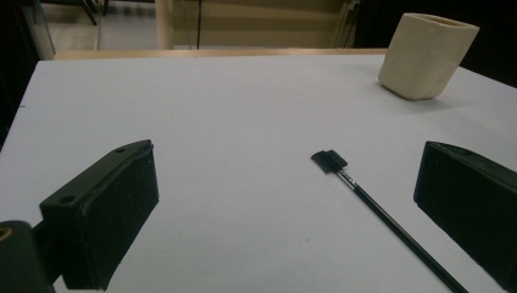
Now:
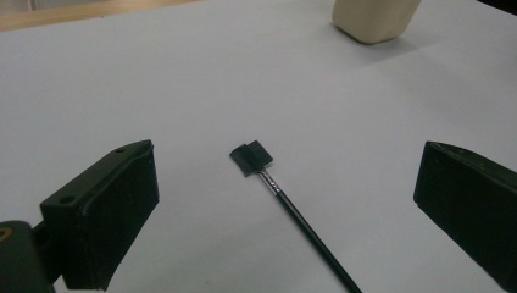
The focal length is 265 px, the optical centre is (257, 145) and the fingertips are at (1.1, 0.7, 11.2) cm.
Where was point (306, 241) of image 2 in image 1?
[385, 225]
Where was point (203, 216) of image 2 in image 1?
[294, 196]
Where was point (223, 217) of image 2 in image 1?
[312, 199]
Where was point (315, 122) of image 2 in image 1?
[376, 145]
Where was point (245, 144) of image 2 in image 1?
[324, 151]
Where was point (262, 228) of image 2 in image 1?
[346, 211]
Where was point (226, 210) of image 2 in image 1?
[313, 194]
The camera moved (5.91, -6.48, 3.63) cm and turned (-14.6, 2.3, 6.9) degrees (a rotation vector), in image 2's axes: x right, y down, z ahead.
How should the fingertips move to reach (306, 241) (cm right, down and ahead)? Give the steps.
In image 1: (385, 225)
Lens distortion: small
With the camera's turn undone = (385, 225) rotated by (14.6, -2.3, -6.9) degrees = (372, 140)
Disparity in y = 140 - 241 = -101 px
Pixels from centre = 140 - 145 = -5 px
Depth = (focal length * move down - pixels from centre * move ahead) / disparity = (265 * (-6.48) - (-5) * 3.63) / (-101) = (-1717.2 - (-18.15)) / (-101) = -1699.05 / (-101) = 16.8 cm
Right of the camera = (x - centre x) * depth / focal length = (306 - 257) * 16.8 / 265 = 3.1 cm
Down from the camera = (y - centre y) * depth / focal length = (241 - 145) * 16.8 / 265 = 6.1 cm
From the fingertips = (right, down, depth) - fingertips = (3.1, 6.1, 16.8) - (1.1, 0.7, 11.2) = (2.0, 5.4, 5.6) cm
If I closed now, would that point be between the fingertips? no
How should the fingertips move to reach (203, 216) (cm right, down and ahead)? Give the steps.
In image 1: (294, 196)
Lens distortion: small
With the camera's turn undone = (294, 196) rotated by (14.6, -2.3, -6.9) degrees = (284, 124)
Disparity in y = 124 - 216 = -92 px
Pixels from centre = 124 - 145 = -21 px
Depth = (focal length * move down - pixels from centre * move ahead) / disparity = (265 * (-6.48) - (-21) * 3.63) / (-92) = (-1717.2 - (-76.23)) / (-92) = -1640.97 / (-92) = 17.8 cm
Right of the camera = (x - centre x) * depth / focal length = (203 - 257) * 17.8 / 265 = -3.6 cm
Down from the camera = (y - centre y) * depth / focal length = (216 - 145) * 17.8 / 265 = 4.8 cm
From the fingertips = (right, down, depth) - fingertips = (-3.6, 4.8, 17.8) - (1.1, 0.7, 11.2) = (-4.7, 4.1, 6.6) cm
If I closed now, would that point be between the fingertips? no
